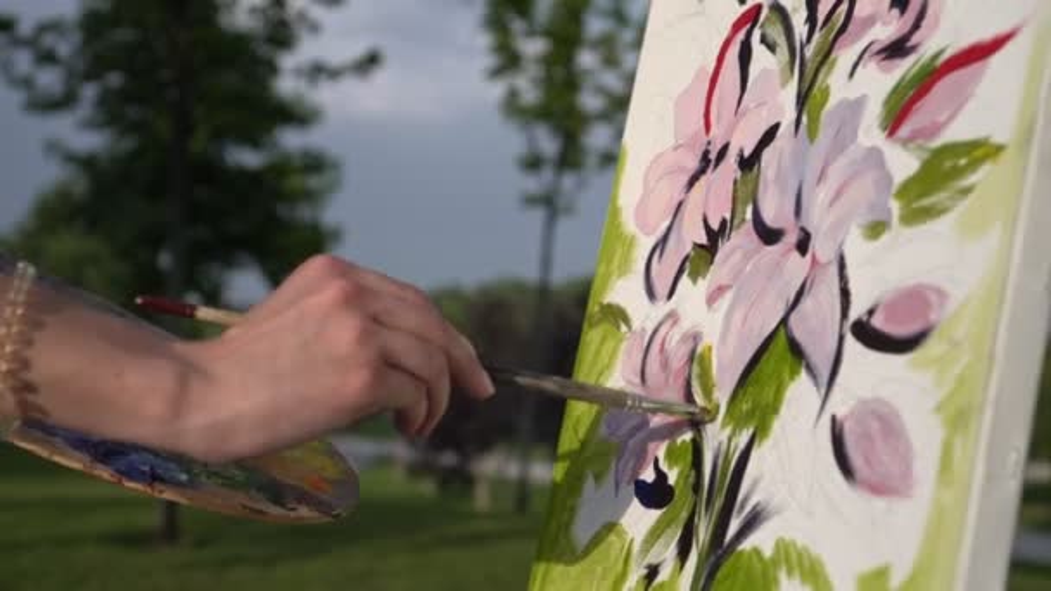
Q: Give me the range from the camera to the paintbrush. Report lengths in inches.
A: 39.1
Q: Please estimate the real-world length of the paintbrush, taking its longest visible dimension. Report lengths in inches.
A: 10.8
